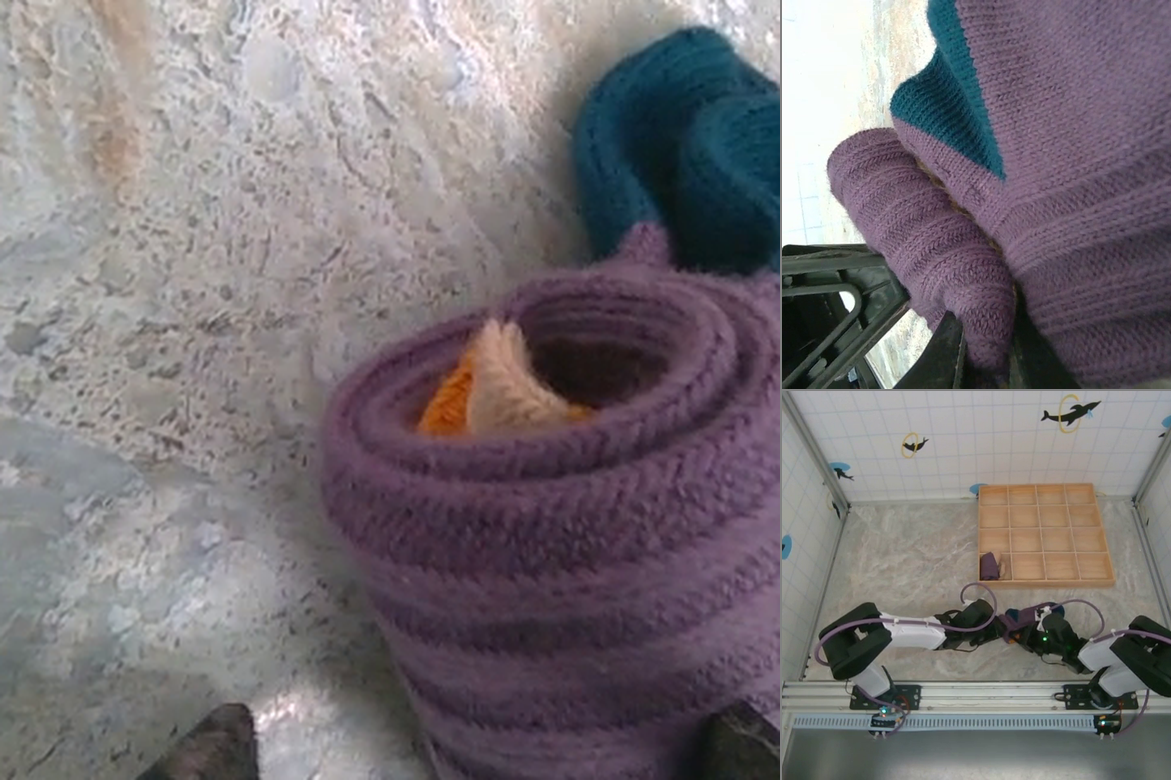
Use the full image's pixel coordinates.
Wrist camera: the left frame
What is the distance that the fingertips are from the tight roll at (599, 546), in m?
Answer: 0.031
